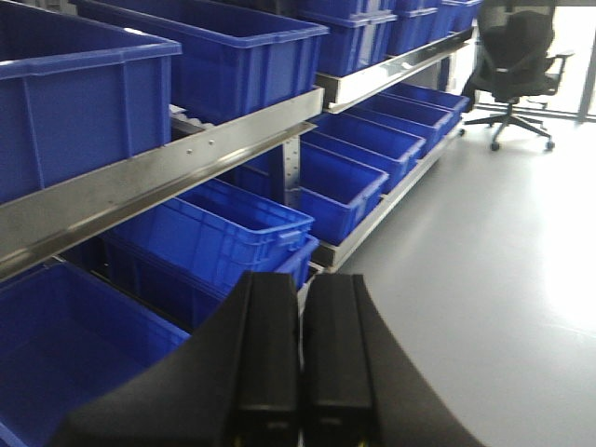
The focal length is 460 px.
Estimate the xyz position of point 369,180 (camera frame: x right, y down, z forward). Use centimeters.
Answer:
(30.7, -8.3, 170.7)

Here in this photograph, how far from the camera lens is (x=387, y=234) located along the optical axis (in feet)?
6.610

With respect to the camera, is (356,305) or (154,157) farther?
(154,157)

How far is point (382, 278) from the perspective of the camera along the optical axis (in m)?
1.717

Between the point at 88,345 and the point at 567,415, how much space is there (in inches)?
46.87

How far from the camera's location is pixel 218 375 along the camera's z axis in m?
0.076

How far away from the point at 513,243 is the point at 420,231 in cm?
37.1

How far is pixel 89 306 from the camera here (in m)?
1.085

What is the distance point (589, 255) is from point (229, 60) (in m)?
1.721

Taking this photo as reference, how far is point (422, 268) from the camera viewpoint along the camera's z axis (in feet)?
5.810

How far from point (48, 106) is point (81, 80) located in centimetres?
4.9

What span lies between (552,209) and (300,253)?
1.594 metres

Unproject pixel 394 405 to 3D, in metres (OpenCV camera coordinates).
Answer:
(0.017, 0.031, 0.071)

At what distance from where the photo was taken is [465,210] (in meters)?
2.214

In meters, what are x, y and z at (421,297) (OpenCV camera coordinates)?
(0.471, 0.332, 1.611)

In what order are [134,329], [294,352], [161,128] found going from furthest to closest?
[134,329] > [161,128] > [294,352]

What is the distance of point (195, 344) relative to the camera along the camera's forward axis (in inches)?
3.46

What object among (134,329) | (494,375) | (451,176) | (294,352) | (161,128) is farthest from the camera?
(451,176)

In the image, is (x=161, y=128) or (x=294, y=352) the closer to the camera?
(x=294, y=352)

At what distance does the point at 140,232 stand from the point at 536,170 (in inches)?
92.47

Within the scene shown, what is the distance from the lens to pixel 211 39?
2.560 feet

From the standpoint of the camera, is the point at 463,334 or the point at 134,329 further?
the point at 463,334

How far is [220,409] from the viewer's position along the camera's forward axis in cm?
6.5
